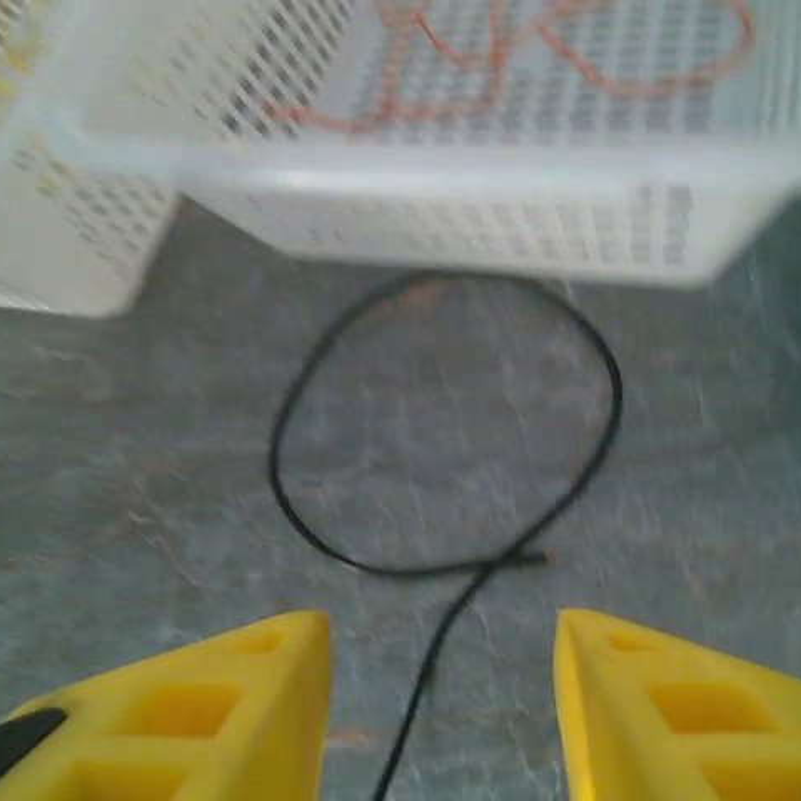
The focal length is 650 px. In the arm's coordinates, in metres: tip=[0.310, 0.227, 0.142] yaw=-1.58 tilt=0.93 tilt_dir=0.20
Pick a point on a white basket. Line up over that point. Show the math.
White basket: at (574, 179)
Spot straight below the gripper: (554, 678)
Offset right in the picture ≈ 0.025 m
Offset up in the picture ≈ 0.101 m
Picture right, in the arm's axes = (cos(yaw), sin(yaw)) = (cos(-1.58), sin(-1.58)) = (-0.009, -1.000)
Picture up, in the arm's axes = (-sin(yaw), cos(yaw)) = (1.000, -0.009)
Move = offset right · picture right + offset up · picture up = 0.025 · (-0.009, -1.000) + 0.101 · (1.000, -0.009) = (0.101, -0.026) m
New position = tip + move = (0.310, 0.227) + (0.101, -0.026) = (0.411, 0.201) m
Distance to move = √(0.101² + (-0.026)²) = 0.104 m
Lined up before the move (within 0.02 m)? 0.104 ≥ 0.02, so no
